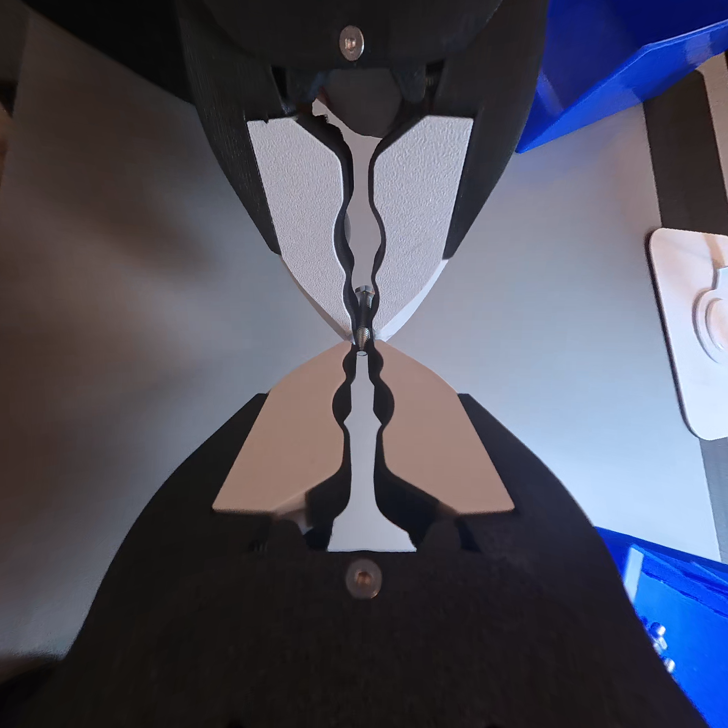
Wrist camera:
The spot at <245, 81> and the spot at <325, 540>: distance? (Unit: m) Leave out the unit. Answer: 0.217
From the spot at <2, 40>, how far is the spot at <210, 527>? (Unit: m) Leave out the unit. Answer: 0.320
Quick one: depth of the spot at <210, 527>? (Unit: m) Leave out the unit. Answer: 0.060
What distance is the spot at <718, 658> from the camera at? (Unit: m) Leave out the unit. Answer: 0.270
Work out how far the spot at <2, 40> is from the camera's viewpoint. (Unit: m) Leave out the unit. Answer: 0.184
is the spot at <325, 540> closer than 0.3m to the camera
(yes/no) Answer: Yes
